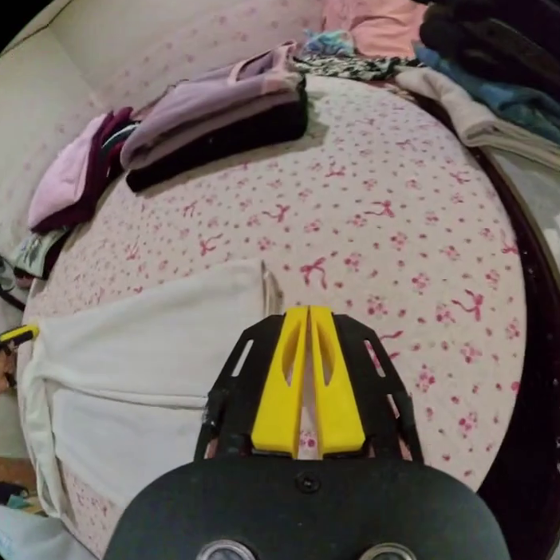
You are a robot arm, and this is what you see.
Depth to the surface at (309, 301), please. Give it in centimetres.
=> Estimated at 17.8 centimetres.
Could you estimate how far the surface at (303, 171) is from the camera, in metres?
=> Estimated at 0.253 metres.
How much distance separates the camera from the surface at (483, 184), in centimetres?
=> The surface at (483, 184) sits about 17.8 centimetres away.
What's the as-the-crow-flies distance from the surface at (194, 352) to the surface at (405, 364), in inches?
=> roughly 6.8 inches
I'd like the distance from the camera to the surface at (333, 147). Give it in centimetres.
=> Roughly 26.3 centimetres.
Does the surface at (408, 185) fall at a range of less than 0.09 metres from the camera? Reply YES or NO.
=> NO
